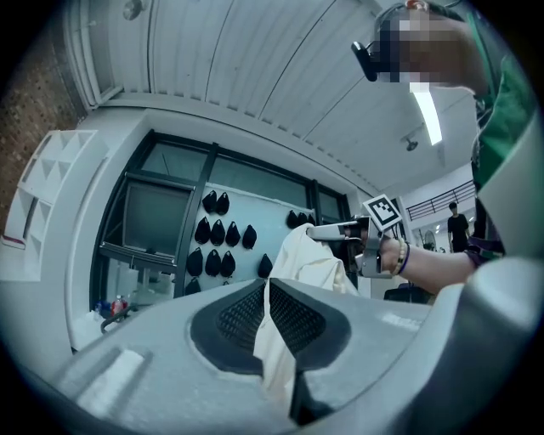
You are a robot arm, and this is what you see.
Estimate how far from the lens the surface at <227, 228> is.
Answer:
around 137 centimetres
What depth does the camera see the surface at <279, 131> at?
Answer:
around 162 centimetres
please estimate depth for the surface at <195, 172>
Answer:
around 148 centimetres
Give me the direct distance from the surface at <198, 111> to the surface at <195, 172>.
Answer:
around 76 centimetres
